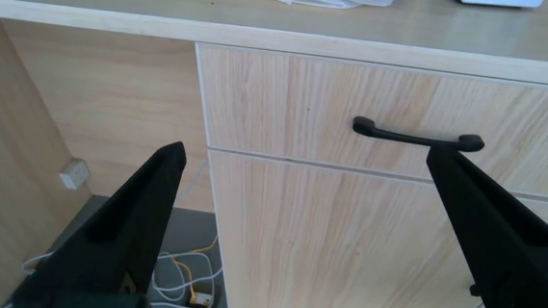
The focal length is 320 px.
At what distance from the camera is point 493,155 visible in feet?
1.050

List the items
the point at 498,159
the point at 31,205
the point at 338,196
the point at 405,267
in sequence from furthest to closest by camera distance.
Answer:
the point at 31,205
the point at 405,267
the point at 338,196
the point at 498,159

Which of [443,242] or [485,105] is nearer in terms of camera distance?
[485,105]

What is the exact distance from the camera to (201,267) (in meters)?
1.167

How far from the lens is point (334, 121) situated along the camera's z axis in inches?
12.92

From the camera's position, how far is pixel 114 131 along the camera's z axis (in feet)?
3.734

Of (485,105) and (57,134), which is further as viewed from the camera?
(57,134)

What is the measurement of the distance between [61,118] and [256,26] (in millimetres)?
1128

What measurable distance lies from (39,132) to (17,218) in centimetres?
29.2

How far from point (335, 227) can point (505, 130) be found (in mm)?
236

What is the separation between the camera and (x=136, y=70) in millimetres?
957

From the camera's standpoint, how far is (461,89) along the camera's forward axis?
0.923 ft

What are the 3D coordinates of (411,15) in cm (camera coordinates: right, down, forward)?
(14.0, -14.0, 32.5)

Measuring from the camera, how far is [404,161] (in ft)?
1.134

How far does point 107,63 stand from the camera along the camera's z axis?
0.958 meters

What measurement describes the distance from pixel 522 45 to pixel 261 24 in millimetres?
230

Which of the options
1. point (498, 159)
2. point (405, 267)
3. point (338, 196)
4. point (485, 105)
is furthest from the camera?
point (405, 267)

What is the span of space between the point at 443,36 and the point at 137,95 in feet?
3.065

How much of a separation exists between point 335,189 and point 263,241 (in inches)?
6.69

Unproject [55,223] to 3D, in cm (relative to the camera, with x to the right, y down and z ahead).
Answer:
(-81.9, 26.3, 122.1)

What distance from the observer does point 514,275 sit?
77mm

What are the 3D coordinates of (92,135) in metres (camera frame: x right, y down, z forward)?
(-0.648, -0.066, 1.173)

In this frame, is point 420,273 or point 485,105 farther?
point 420,273
